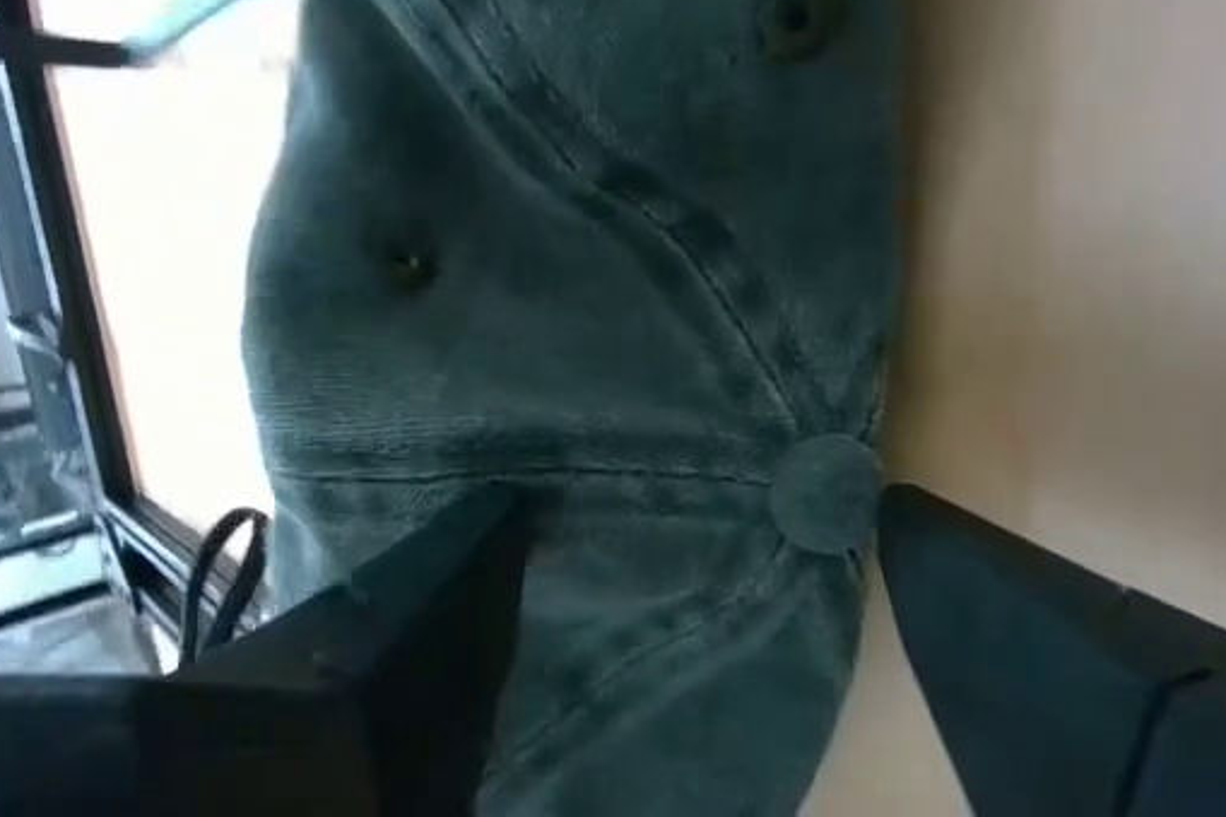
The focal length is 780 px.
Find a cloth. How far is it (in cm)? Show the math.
Location: (576, 275)
Edge pixels: (249, 381), (880, 381)
Size in pixels = 880 - 249 = 631 px
Physical size ≈ 9.0 cm
Depth = focal length * physical size / size in pixels = 780 * 9.0 / 631 = 11.1 cm
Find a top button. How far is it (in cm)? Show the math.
Location: (827, 471)
Edge pixels: (824, 437), (824, 553)
Size in pixels = 553 - 437 = 116 px
Physical size ≈ 1.7 cm
Depth = focal length * physical size / size in pixels = 780 * 1.7 / 116 = 11.4 cm
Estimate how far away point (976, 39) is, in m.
0.107
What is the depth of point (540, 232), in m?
0.108
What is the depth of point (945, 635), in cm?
8.5
